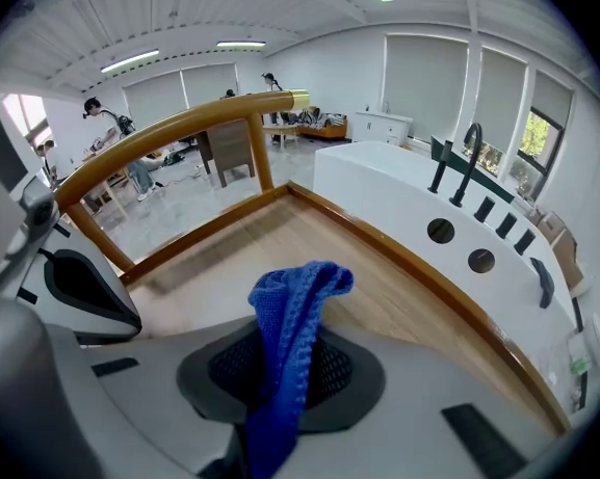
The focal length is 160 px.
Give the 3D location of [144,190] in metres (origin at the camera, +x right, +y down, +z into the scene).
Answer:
(-2.512, -0.809, 1.815)

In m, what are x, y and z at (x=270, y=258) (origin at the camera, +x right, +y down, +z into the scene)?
(-0.029, 0.019, 0.156)

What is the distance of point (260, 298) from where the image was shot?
88 millimetres

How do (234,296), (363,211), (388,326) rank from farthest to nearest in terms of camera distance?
(363,211), (234,296), (388,326)

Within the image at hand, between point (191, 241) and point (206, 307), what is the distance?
0.092 metres

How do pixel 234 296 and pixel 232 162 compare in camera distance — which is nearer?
pixel 234 296

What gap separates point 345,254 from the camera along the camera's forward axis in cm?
15.7

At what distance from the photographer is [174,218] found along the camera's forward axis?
1.301m

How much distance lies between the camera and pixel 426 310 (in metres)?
0.112

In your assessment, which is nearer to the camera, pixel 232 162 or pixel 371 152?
pixel 371 152

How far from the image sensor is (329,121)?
2894mm

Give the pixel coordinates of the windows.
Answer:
(500, 88)

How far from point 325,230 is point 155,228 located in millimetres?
1786

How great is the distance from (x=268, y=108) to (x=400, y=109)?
3.692m

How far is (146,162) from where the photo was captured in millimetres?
2334

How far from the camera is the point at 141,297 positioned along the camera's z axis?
0.120 metres

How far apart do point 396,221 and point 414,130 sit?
125.28 inches

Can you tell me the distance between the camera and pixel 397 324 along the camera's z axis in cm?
10.7
